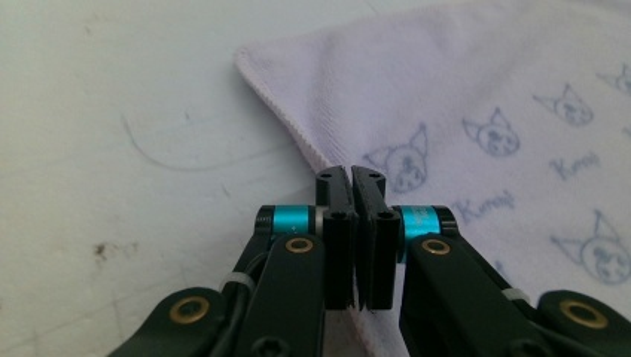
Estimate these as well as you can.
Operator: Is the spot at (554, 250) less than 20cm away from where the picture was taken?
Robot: yes
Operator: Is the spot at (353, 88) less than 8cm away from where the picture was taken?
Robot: no
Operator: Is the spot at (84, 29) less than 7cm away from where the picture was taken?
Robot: no
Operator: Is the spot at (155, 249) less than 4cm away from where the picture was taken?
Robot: no
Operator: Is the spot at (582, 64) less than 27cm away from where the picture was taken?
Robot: yes
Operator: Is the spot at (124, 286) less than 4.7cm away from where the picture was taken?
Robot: no
